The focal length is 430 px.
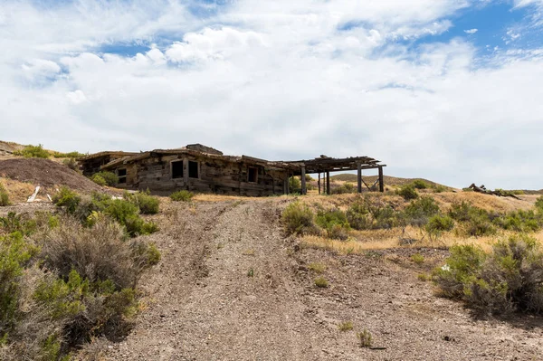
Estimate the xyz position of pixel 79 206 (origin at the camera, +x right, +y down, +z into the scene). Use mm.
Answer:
(-5728, 782, 12719)

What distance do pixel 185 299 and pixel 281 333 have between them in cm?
208

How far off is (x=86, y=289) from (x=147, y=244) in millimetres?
3549

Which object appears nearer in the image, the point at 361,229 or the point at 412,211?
the point at 361,229

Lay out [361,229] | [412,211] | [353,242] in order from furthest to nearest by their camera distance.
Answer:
[412,211]
[361,229]
[353,242]

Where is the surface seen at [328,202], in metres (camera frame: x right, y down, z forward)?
(2.66, 1.02, 20.09)

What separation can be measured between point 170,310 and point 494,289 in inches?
215

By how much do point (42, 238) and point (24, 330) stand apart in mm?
2652

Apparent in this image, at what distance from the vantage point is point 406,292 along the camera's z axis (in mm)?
8523

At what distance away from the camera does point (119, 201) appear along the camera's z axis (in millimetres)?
13008

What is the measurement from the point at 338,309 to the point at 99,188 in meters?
15.2

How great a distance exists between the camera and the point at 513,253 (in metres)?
7.93

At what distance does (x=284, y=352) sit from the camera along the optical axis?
5.36m

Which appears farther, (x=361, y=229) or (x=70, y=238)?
(x=361, y=229)

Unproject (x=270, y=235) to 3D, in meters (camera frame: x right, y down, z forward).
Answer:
(-0.04, 1.66, 12.88)

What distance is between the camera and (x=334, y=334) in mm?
6082

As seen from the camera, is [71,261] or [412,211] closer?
[71,261]

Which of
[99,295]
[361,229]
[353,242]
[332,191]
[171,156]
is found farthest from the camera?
[332,191]

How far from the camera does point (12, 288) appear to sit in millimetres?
4527

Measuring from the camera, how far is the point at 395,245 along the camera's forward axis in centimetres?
1275

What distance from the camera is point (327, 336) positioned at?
236 inches

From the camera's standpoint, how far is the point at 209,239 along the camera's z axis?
11.7 m

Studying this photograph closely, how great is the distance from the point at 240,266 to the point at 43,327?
16.8ft
